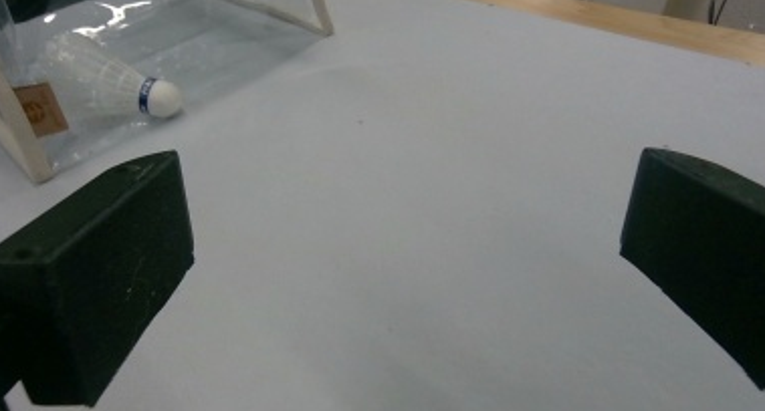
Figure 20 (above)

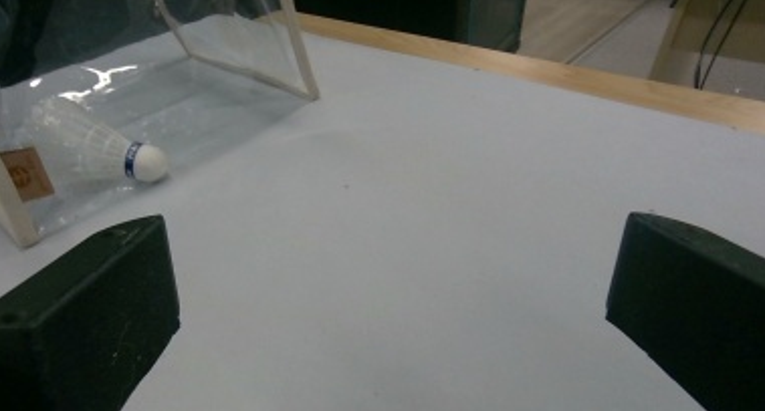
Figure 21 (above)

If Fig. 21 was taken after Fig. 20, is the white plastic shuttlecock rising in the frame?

no

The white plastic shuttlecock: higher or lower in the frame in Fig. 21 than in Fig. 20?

lower

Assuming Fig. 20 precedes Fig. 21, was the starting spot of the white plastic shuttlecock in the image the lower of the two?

no

